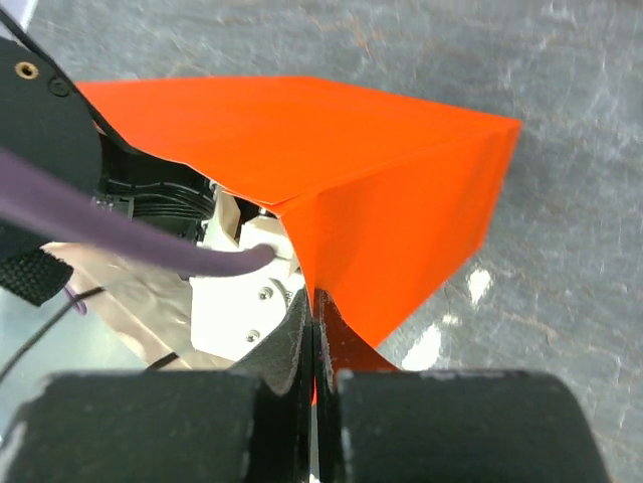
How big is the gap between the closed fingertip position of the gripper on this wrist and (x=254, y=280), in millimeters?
26

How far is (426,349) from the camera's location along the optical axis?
41.3 cm

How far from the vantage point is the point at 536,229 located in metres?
0.374

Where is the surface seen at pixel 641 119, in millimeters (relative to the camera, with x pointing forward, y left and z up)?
(342, -283, 108)

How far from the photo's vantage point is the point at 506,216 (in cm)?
38.1

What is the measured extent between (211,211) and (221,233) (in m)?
0.018

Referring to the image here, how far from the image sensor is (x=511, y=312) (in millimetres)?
384

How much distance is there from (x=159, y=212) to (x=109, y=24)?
0.493 metres

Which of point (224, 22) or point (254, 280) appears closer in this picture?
point (254, 280)

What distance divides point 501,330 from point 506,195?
133 millimetres

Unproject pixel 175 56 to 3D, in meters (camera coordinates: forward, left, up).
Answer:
(0.495, 0.183, 0.235)

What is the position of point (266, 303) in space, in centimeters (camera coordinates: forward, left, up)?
(15.6, 2.1, -2.4)

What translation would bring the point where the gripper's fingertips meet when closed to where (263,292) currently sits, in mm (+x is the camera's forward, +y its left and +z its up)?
(7, 20, 1)

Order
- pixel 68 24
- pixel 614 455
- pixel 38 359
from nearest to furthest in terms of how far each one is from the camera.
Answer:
pixel 614 455, pixel 68 24, pixel 38 359

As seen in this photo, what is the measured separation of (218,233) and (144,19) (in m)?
0.476

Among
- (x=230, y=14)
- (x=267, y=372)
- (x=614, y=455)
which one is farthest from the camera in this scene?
(x=230, y=14)

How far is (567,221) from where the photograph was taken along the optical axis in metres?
0.364

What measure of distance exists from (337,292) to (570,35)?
1.184ft

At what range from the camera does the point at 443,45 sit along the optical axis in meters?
0.391

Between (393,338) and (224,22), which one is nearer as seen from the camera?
(393,338)

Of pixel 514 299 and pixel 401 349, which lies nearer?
pixel 514 299

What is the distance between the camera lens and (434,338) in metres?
0.410

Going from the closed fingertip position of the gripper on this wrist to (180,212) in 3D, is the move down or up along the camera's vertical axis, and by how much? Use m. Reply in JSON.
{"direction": "up", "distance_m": 0.035}

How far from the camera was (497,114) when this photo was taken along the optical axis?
1.239 ft

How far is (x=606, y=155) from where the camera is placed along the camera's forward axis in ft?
1.154

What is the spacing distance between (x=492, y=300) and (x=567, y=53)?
0.239m

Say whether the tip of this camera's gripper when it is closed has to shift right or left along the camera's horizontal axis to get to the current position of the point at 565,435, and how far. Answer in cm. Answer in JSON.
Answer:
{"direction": "right", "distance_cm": 2.1}
